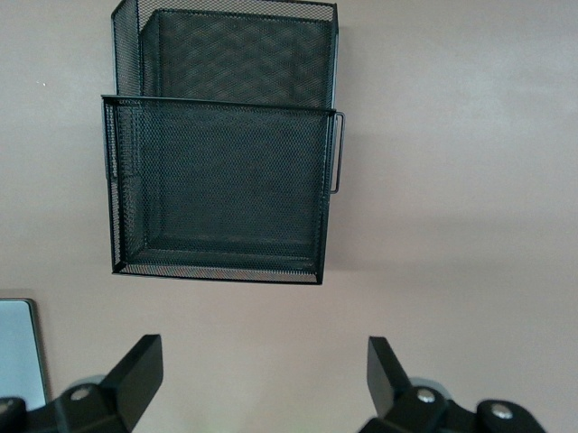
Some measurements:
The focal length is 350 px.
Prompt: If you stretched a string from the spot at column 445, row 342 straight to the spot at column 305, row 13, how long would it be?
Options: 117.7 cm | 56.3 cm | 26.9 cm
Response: 56.3 cm

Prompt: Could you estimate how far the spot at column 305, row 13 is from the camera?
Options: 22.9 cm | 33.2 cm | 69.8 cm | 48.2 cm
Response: 48.2 cm

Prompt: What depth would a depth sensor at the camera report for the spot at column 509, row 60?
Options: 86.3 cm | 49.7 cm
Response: 49.7 cm

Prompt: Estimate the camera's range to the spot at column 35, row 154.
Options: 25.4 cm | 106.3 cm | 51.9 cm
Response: 51.9 cm

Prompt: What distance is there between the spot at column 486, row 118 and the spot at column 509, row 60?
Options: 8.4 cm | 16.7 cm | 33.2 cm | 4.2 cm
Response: 8.4 cm

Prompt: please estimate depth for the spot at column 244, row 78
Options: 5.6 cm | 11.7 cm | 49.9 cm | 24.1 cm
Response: 49.9 cm

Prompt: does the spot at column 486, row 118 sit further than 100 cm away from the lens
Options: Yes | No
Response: No

